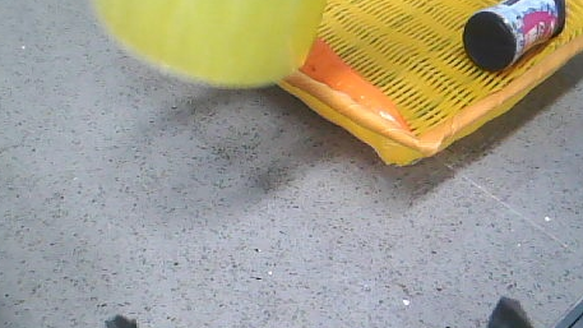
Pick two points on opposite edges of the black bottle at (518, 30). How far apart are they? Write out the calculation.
Real span: about 4.2 cm
Edges: (501, 1), (530, 49)
Apparent span = sqrt((530 - 501)^2 + (49 - 1)^2) = 56 px
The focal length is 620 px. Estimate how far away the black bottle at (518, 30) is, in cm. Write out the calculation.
Depth = focal length * real span / apparent span = 620 * 4.2 / 56 = 46.5 cm
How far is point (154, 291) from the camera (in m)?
0.355
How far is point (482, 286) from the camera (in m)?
0.368
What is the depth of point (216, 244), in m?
0.379
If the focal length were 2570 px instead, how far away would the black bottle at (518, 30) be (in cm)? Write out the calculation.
Depth = focal length * real span / apparent span = 2570 * 4.2 / 56 = 192.8 cm
